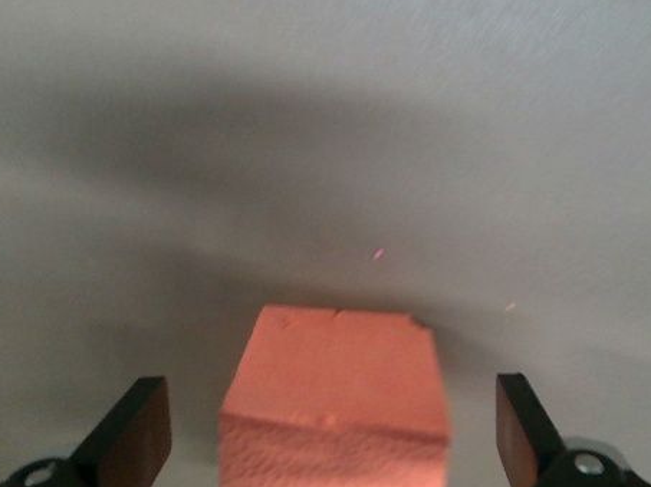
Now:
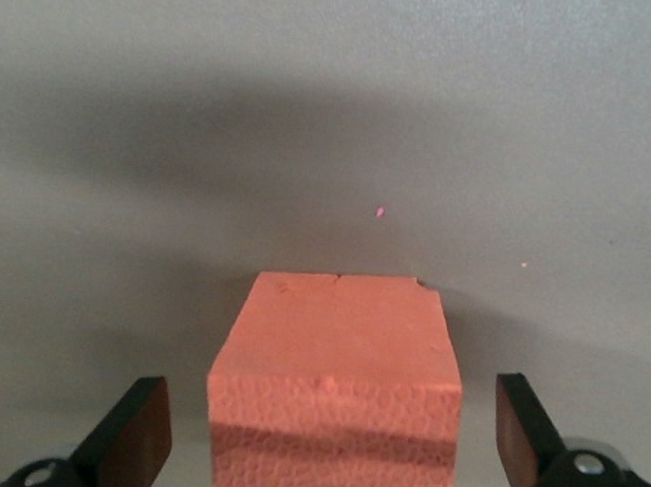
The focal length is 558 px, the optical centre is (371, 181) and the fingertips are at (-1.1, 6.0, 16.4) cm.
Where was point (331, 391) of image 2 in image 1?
[333, 429]
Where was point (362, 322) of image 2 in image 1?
[360, 360]
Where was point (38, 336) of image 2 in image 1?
[39, 333]
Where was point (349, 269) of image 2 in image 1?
[347, 302]
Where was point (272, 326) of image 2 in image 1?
[276, 362]
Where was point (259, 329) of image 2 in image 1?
[264, 365]
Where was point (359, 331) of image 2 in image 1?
[357, 369]
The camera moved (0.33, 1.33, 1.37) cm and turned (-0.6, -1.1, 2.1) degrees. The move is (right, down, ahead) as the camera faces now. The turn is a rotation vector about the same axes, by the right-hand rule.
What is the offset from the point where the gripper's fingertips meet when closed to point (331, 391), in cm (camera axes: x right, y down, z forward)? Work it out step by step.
Match in image 1: (333, 429)
Lens distortion: small
With the camera's turn undone = (333, 429) rotated by (0.6, 1.1, -2.1) degrees = (353, 423)
Parallax in y = 423 - 391 = 32 px
Pixels from centre = 423 - 181 = 242 px
Depth = (focal length * move down - pixels from centre * move ahead) / parallax = (558 * 1.33 - 242 * 1.37) / 32 = (742.14 - 331.54) / 32 = 410.6 / 32 = 12.8 cm
Right of the camera = (x - centre x) * depth / focal length = (331 - 371) * 12.8 / 558 = -0.9 cm
Down from the camera = (y - centre y) * depth / focal length = (391 - 181) * 12.8 / 558 = 4.8 cm
Offset = (right, down, depth) - fingertips = (-0.9, 4.8, 12.8) - (-1.1, 6.0, 16.4) = (0.2, -1.2, -3.6) cm
If I closed now, would that point be between the fingertips? maybe
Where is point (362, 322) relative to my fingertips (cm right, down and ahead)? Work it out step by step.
Match in image 1: (360, 360)
Lens distortion: small
With the camera's turn undone = (360, 360) rotated by (0.6, 1.1, -2.1) degrees = (377, 354)
Parallax in y = 354 - 322 = 32 px
Pixels from centre = 354 - 181 = 173 px
Depth = (focal length * move down - pixels from centre * move ahead) / parallax = (558 * 1.33 - 173 * 1.37) / 32 = (742.14 - 237.01) / 32 = 505.13 / 32 = 15.8 cm
Right of the camera = (x - centre x) * depth / focal length = (362 - 371) * 15.8 / 558 = -0.3 cm
Down from the camera = (y - centre y) * depth / focal length = (322 - 181) * 15.8 / 558 = 4.0 cm
Offset = (right, down, depth) - fingertips = (-0.3, 4.0, 15.8) - (-1.1, 6.0, 16.4) = (0.8, -2.0, -0.6) cm
If I closed now, would that point be between the fingertips? no
